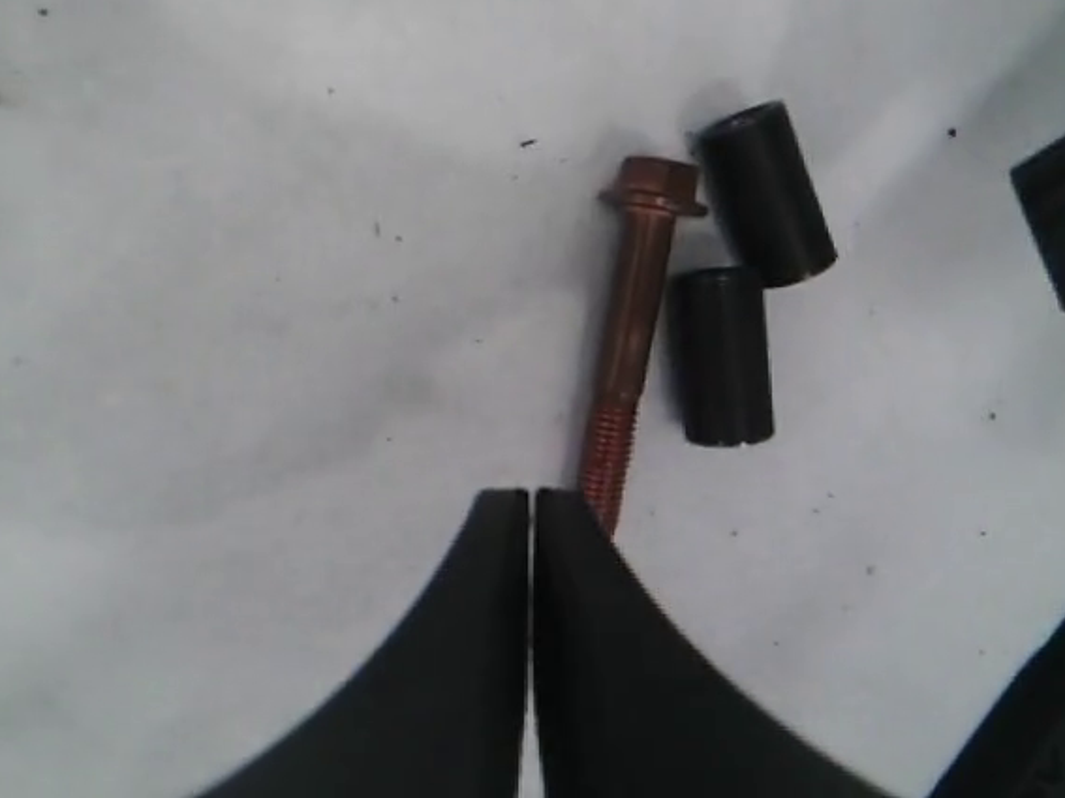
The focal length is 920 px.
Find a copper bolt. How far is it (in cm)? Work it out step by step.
Pixel: (635, 338)
Opposite edges: (578, 464), (664, 161)
Size in the image = sqrt((664 - 578)**2 + (464 - 161)**2) = 315 px
Actual size ~ 6.0 cm
Depth = focal length * actual size / size in the image = 920 * 6.0 / 315 = 17.5 cm
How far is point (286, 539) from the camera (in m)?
0.16
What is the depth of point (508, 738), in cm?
7.0
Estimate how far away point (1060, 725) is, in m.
0.22
